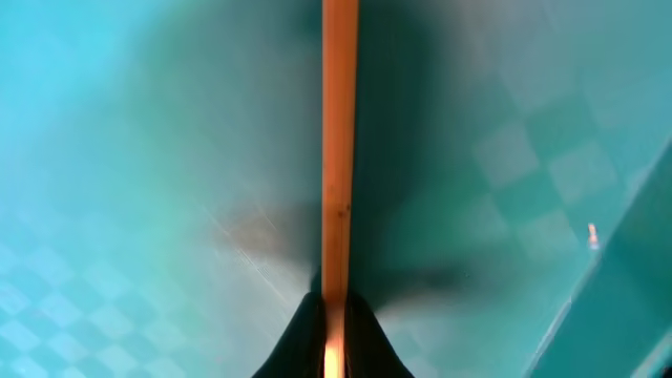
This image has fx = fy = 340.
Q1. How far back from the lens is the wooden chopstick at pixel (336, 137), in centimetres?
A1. Approx. 7.6 centimetres.

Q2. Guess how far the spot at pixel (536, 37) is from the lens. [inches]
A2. Approx. 2.7 inches.

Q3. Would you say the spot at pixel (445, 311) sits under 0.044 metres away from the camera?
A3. No.

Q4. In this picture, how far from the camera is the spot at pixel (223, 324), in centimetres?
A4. Approx. 10.7 centimetres.

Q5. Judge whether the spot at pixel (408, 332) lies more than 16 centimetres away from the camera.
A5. No.

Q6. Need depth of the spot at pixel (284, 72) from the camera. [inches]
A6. Approx. 3.0 inches.

